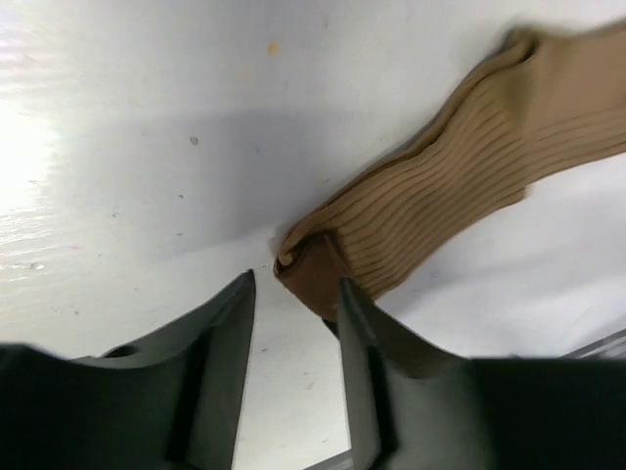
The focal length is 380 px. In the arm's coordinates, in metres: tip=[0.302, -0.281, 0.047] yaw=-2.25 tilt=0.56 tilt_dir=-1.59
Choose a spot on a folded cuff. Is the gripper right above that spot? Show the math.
Folded cuff: pixel (313, 264)
Where the gripper would land: (265, 239)
Offset right in the image ≈ 0.020 m
Offset up in the image ≈ -0.013 m
Image right, in the arm's axes = (cos(yaw), sin(yaw)) = (cos(-2.25), sin(-2.25)) = (-0.628, -0.778)
Image up, in the arm's axes = (-sin(yaw), cos(yaw)) = (0.778, -0.628)
Move = offset right * image right + offset up * image up = 0.020 * (-0.628, -0.778) + (-0.013) * (0.778, -0.628) = (-0.023, -0.007) m
Target = tip + move = (0.302, -0.281) + (-0.023, -0.007) = (0.279, -0.288) m
Distance to move = sqrt((-0.023)^2 + (-0.007)^2) = 0.024 m
Lined up (within 0.02 m)? 0.024 >= 0.02, so no
